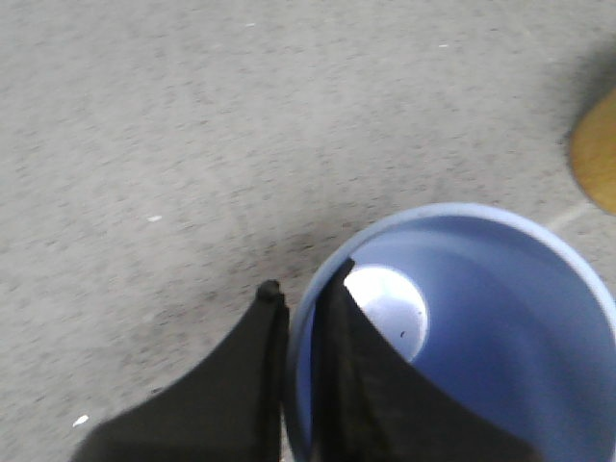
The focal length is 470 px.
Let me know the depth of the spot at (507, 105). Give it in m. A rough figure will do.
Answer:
0.31 m
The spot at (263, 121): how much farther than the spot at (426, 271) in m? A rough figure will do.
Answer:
0.14 m
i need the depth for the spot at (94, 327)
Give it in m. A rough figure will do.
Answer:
0.28 m
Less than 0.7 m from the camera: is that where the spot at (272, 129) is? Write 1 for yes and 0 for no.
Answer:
1
